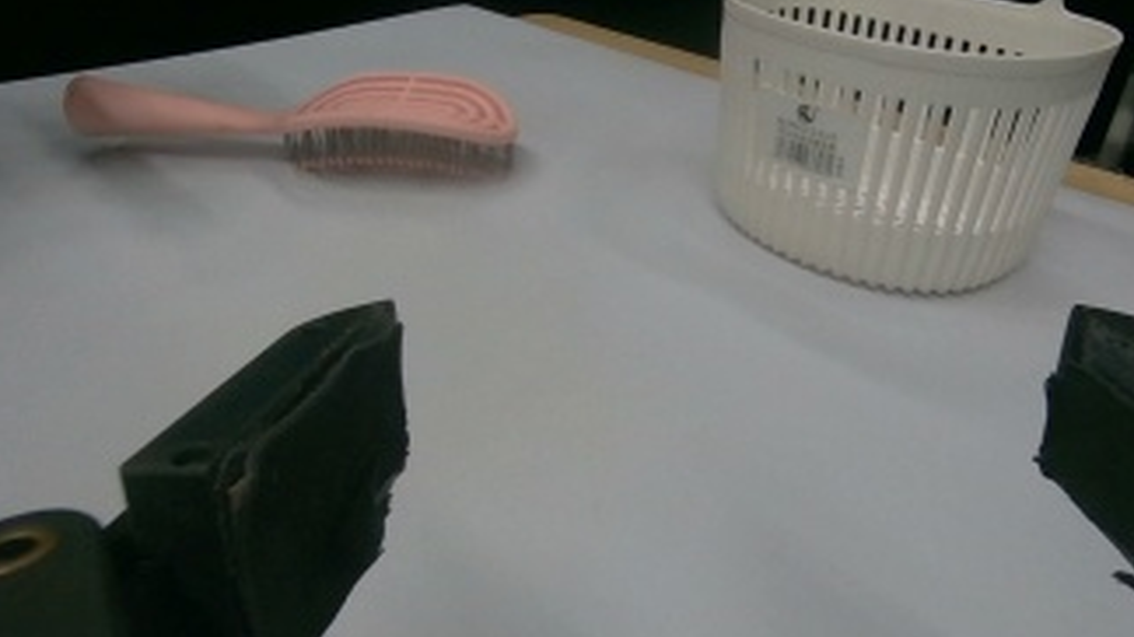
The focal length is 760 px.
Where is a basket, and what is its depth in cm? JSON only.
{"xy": [911, 110], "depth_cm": 27.1}
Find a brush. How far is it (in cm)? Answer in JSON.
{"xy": [341, 117], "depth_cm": 38.6}
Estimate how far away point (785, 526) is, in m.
0.213
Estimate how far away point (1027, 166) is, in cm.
28.8
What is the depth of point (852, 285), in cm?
32.2
